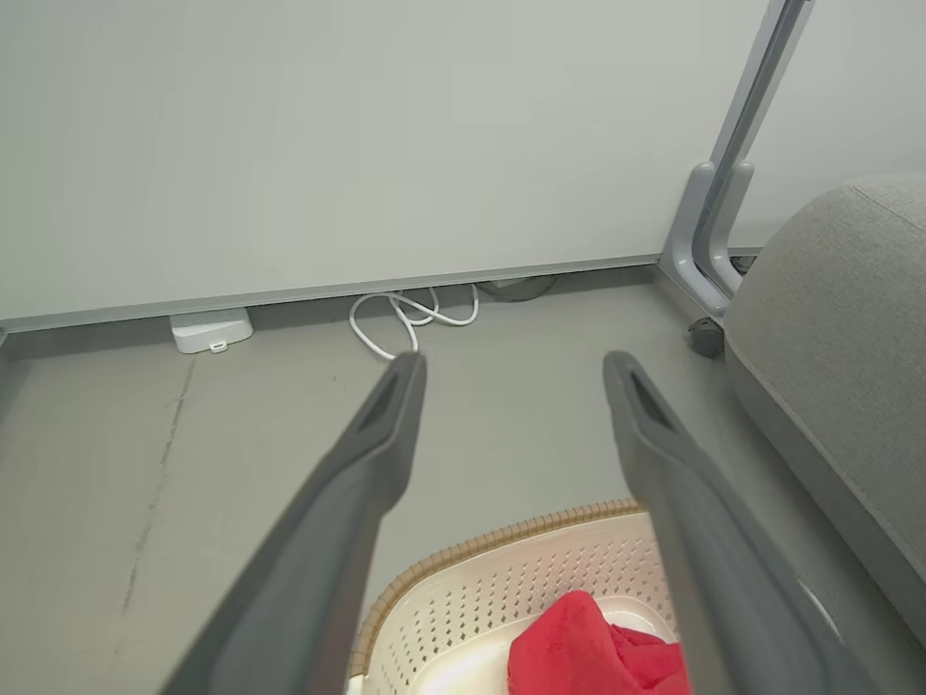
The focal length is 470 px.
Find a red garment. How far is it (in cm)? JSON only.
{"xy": [587, 657], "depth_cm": 34.7}
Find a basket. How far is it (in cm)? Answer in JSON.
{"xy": [463, 601], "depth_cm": 35.0}
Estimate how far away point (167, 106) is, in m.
0.441
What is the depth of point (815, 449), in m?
0.476
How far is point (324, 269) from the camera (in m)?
0.615
